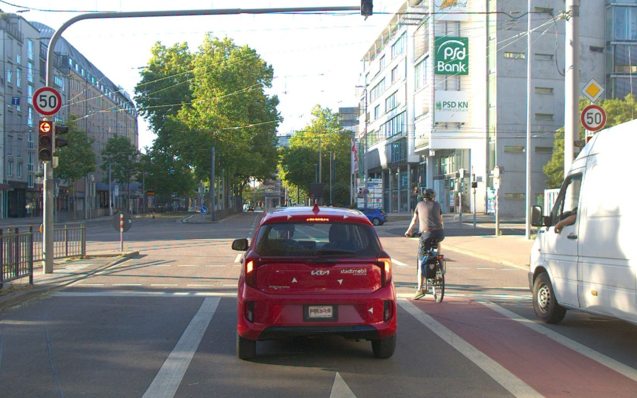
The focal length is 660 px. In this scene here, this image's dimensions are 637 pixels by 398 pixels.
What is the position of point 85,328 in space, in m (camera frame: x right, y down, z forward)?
(-2.86, 1.52, 8.20)

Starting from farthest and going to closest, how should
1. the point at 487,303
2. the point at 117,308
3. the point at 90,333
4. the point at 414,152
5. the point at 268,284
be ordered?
the point at 414,152 → the point at 487,303 → the point at 117,308 → the point at 90,333 → the point at 268,284

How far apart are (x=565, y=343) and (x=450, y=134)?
61980 millimetres

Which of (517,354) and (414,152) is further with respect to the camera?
(414,152)

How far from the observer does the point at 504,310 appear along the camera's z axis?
32.8 ft

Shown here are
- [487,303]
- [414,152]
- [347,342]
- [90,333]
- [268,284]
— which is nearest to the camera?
[268,284]

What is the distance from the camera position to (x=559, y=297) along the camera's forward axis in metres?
8.81

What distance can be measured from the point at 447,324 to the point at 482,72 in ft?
208

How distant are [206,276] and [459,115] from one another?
5694 cm

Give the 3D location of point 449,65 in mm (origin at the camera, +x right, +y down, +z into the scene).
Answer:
(13406, -13078, 67690)

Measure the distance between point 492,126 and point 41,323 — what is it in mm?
61241

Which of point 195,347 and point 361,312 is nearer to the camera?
point 361,312

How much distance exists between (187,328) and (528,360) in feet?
13.3

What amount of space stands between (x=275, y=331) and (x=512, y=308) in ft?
17.1

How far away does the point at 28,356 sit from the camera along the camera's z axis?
6710mm

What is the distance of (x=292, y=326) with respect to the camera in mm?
6237

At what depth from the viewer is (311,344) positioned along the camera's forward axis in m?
6.21

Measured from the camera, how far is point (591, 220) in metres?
7.88

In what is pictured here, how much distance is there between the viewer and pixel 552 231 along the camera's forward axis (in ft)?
29.7

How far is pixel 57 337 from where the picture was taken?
300 inches

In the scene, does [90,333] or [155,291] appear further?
[155,291]

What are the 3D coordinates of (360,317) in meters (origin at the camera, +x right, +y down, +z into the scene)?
(0.40, 1.08, 6.31)

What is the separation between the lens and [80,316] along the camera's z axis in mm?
8976
